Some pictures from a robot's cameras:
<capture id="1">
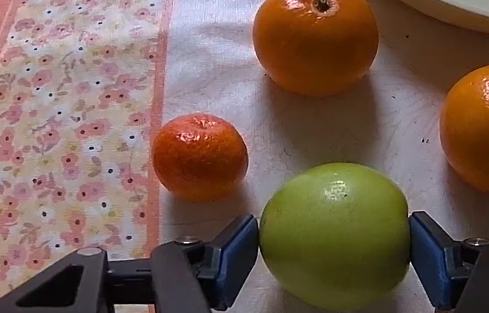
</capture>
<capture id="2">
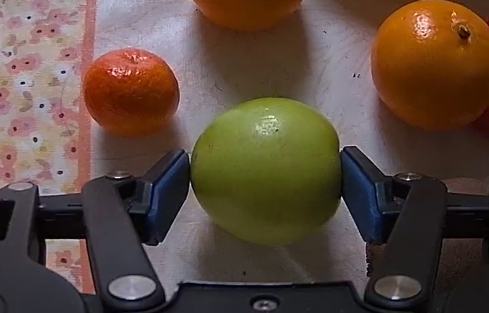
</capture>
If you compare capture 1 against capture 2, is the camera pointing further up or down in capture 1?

up

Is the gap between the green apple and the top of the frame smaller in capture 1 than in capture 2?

no

